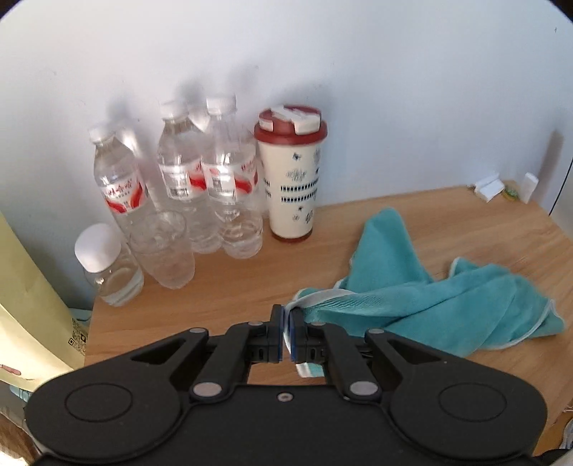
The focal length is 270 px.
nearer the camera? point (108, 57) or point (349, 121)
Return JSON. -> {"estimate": "point (108, 57)"}
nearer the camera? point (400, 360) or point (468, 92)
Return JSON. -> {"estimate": "point (400, 360)"}
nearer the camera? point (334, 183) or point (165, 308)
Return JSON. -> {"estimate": "point (165, 308)"}
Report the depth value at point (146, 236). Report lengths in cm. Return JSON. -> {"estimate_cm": 32.6}
